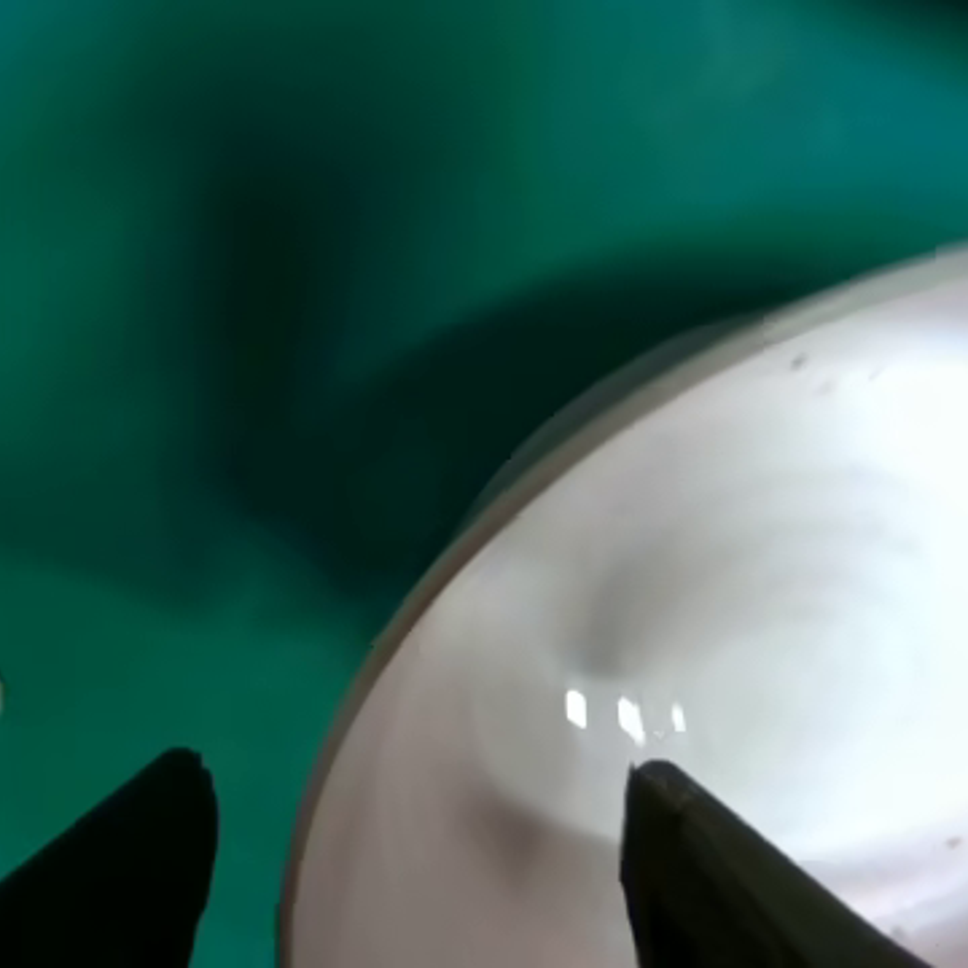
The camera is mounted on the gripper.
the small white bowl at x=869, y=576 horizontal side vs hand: right
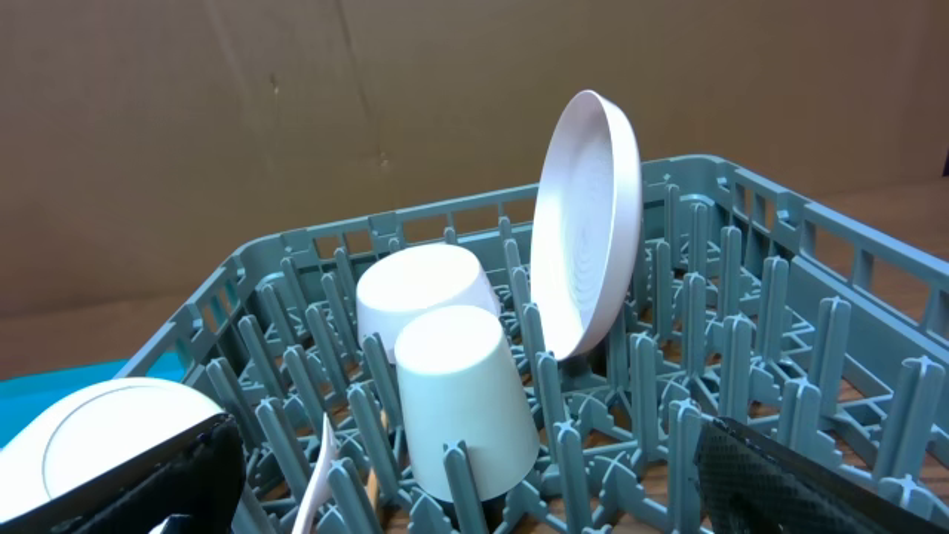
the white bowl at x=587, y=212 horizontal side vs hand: right
